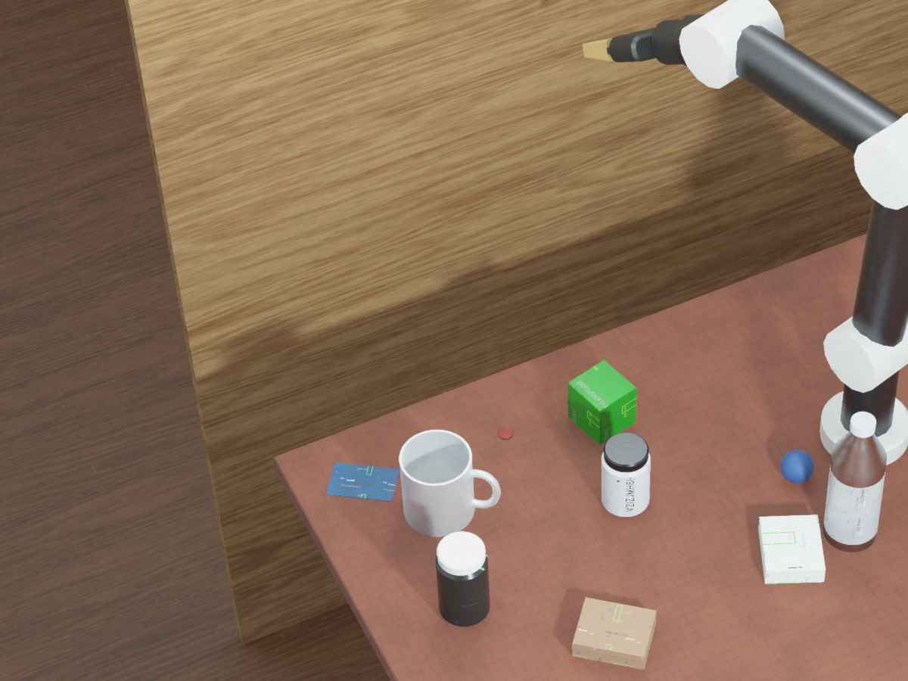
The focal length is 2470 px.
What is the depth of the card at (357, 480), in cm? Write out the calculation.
Actual size ~ 8.5 cm
Opposite edges: (330, 478), (395, 485)
Size in the image = sqrt((395 - 330)**2 + (485 - 478)**2) = 65 px
Distance = focal length * actual size / size in the image = 2470 * 8.5 / 65 = 323.0 cm
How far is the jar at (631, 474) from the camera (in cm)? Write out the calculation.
Actual size ~ 5.9 cm
Opposite edges: (601, 474), (649, 474)
Size in the image = 649 - 601 = 48 px
Distance = focal length * actual size / size in the image = 2470 * 5.9 / 48 = 303.6 cm
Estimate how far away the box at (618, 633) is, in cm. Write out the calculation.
Actual size ~ 9.0 cm
Opposite edges: (577, 626), (651, 640)
Size in the image = sqrt((651 - 577)**2 + (640 - 626)**2) = 75 px
Distance = focal length * actual size / size in the image = 2470 * 9.0 / 75 = 296.4 cm
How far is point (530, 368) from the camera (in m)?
3.320
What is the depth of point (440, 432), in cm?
311.6
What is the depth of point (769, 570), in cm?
304.0
